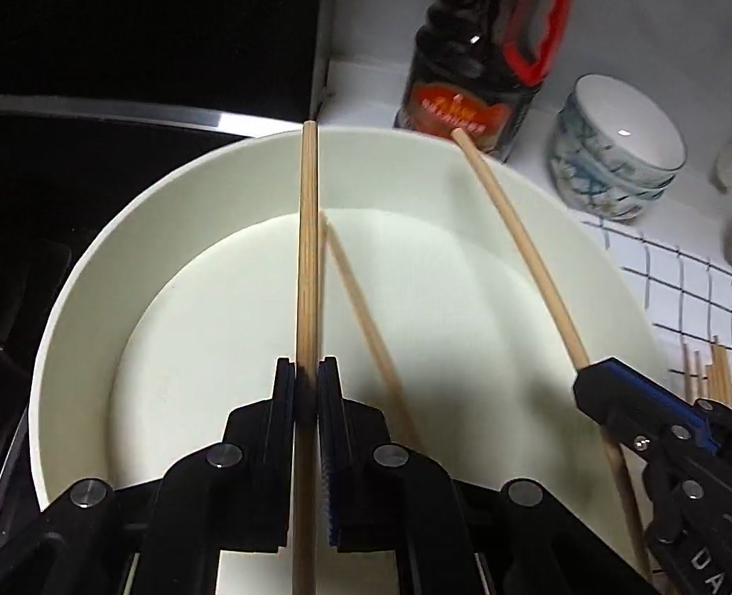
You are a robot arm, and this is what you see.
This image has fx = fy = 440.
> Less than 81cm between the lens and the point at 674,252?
yes
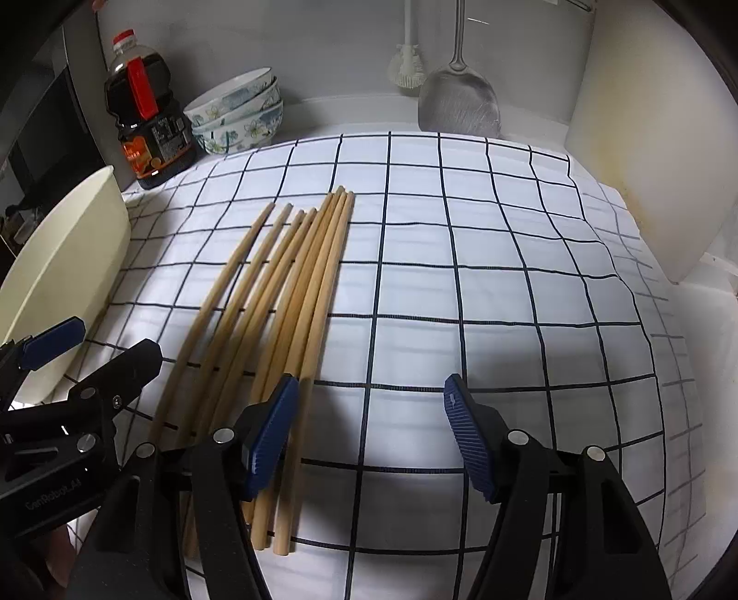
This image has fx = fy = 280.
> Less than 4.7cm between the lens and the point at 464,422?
no
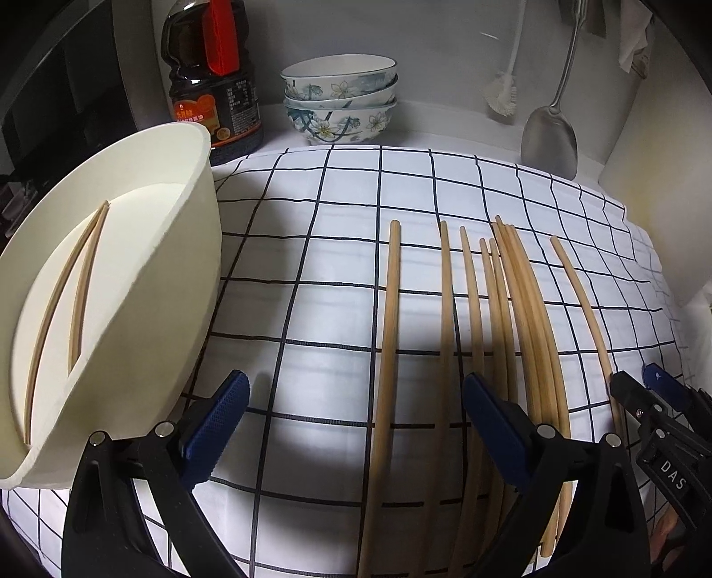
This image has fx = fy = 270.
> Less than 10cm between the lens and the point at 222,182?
no
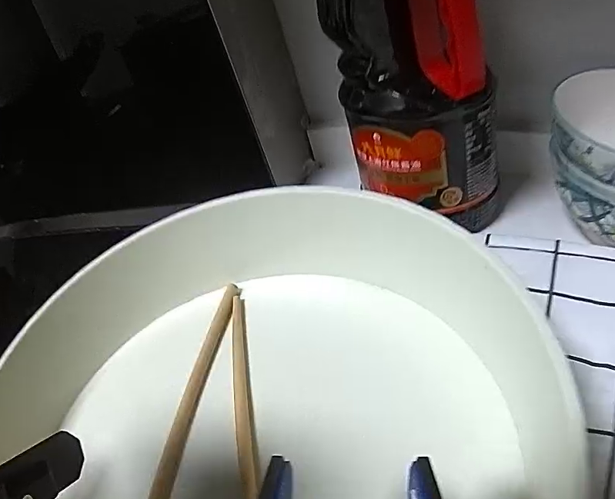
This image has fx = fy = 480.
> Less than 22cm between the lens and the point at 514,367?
yes
